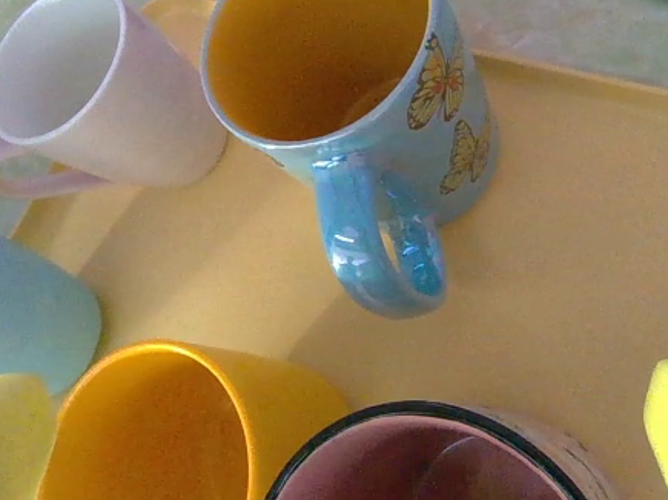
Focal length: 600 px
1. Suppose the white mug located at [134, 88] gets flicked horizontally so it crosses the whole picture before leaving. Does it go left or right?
right
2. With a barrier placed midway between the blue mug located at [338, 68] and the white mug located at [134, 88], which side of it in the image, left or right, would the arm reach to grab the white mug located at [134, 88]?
left
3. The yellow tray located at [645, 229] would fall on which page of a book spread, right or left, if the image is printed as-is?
right
